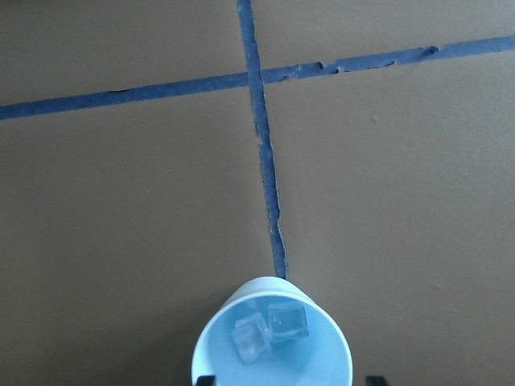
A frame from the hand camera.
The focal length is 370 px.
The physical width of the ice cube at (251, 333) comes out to 2.4 cm.
